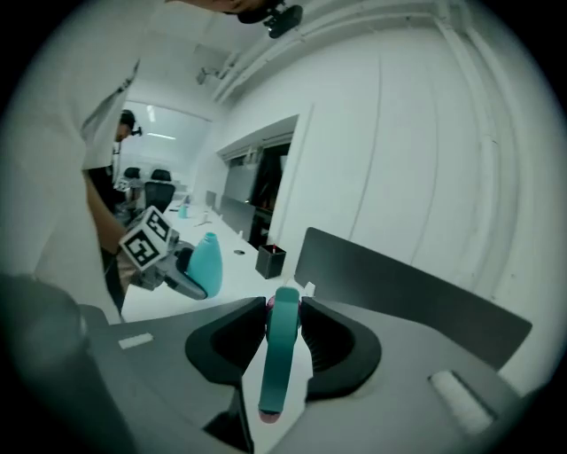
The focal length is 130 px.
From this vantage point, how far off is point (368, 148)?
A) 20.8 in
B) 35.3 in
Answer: A)
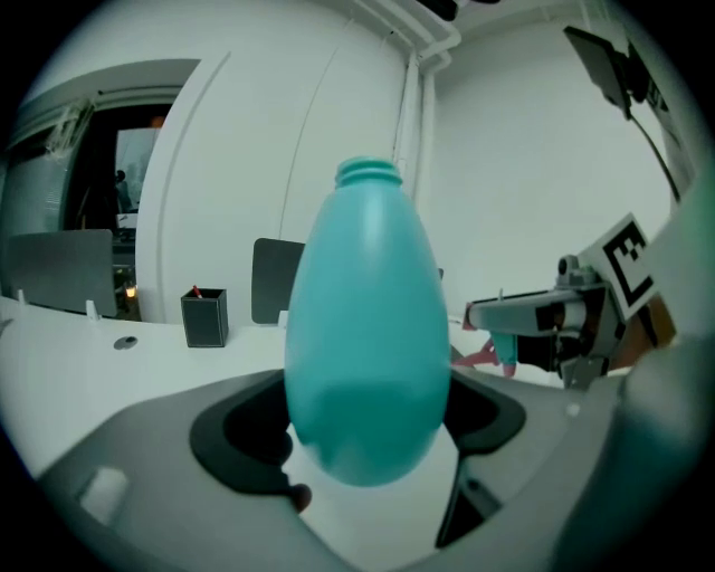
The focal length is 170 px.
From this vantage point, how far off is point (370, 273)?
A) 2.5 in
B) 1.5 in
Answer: A)
